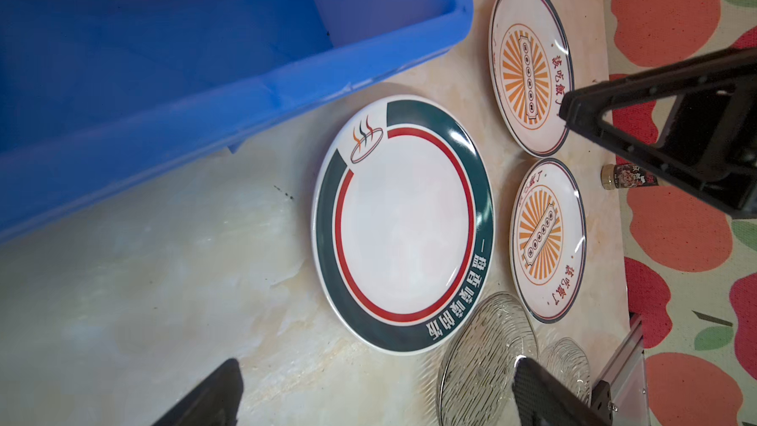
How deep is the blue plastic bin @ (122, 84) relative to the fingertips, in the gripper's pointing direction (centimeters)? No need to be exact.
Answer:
8
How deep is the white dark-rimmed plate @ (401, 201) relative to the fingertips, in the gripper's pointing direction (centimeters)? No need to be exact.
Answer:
15
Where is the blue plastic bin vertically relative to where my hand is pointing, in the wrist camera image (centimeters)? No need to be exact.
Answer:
8 up
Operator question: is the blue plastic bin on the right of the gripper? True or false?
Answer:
False
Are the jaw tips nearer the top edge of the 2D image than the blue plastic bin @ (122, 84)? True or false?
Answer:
False
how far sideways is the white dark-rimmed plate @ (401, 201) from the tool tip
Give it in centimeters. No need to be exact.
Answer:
2 right
